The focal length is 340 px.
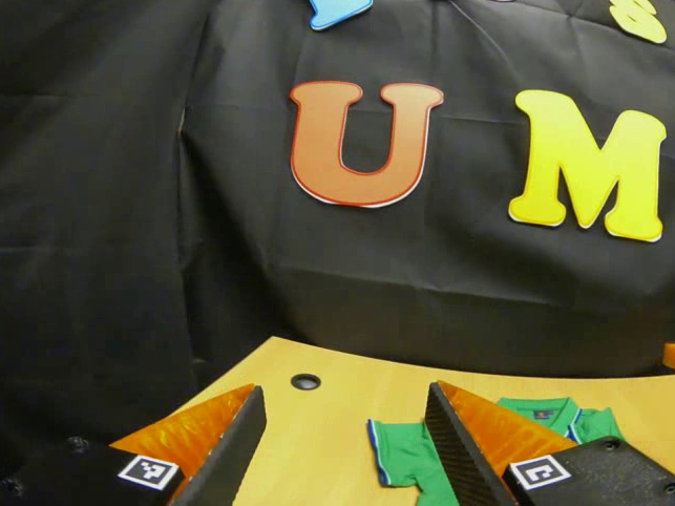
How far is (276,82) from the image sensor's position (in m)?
0.64

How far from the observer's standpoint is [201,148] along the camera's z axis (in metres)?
0.65

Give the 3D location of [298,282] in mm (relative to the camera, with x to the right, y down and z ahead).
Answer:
(-79, 69, 674)

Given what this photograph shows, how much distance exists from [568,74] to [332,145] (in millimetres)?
518

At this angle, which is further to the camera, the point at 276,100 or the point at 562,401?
the point at 276,100

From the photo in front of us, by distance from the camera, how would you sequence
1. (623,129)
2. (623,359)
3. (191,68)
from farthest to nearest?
(191,68)
(623,359)
(623,129)

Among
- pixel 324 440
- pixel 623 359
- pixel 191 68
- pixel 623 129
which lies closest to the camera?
pixel 324 440

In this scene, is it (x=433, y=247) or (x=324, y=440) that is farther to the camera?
(x=433, y=247)

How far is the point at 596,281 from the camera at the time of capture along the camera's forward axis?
490 millimetres

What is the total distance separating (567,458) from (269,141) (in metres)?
0.70

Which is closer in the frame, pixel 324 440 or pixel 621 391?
pixel 324 440

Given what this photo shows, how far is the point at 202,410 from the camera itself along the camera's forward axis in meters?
0.11

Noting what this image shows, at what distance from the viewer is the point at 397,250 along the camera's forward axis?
612 millimetres

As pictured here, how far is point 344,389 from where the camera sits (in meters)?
0.51

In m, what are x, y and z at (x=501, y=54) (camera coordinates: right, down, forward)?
(0.319, -0.452, 0.497)

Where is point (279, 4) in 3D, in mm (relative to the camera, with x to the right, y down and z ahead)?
(-151, -688, 596)

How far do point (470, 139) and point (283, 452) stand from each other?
0.64 meters

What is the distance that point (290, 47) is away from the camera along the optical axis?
62.6cm

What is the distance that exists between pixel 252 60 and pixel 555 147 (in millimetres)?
657

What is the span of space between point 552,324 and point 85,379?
95.2 centimetres

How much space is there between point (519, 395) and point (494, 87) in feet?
2.14

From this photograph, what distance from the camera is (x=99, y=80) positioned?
1.411 ft

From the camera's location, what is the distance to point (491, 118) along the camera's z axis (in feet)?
1.74
